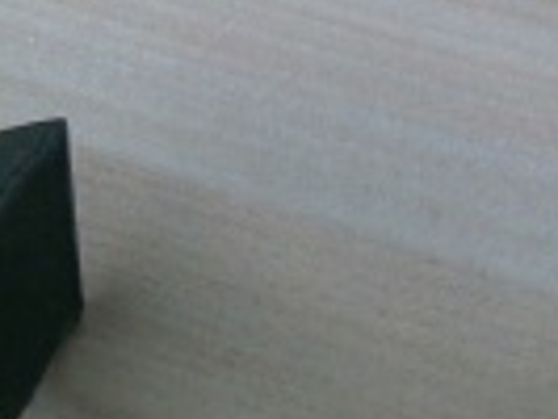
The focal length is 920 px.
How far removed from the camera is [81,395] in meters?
0.10

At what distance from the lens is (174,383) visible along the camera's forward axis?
0.342 ft

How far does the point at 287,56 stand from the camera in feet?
0.39

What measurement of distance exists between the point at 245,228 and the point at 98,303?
1.9 cm

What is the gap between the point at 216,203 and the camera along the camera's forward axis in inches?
4.41

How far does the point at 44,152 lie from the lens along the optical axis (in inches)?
3.17

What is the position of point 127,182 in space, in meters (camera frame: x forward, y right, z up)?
(0.114, -0.018, 0.004)

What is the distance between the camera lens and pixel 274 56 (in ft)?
0.39

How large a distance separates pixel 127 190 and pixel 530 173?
1.94 inches

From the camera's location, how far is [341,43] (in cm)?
11.9

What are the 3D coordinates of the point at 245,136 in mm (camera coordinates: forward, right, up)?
(115, -4, 9)

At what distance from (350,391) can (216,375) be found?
0.01m

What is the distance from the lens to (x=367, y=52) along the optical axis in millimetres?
118

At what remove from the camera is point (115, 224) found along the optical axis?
0.368 ft

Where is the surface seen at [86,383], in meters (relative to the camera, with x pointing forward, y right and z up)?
(0.105, -0.021, -0.019)

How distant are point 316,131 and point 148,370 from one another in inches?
1.36

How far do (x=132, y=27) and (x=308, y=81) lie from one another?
0.03 meters
